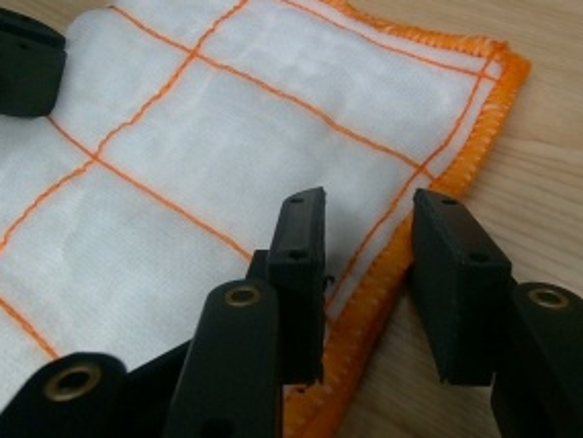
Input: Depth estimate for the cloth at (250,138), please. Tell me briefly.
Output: The depth is 4.5 inches.
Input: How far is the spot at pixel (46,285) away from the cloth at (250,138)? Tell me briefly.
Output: Roughly 2.3 inches.
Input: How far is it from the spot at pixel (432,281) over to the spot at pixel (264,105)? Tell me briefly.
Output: 2.6 inches
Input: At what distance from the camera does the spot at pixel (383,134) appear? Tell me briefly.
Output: The spot at pixel (383,134) sits about 4.2 inches away.
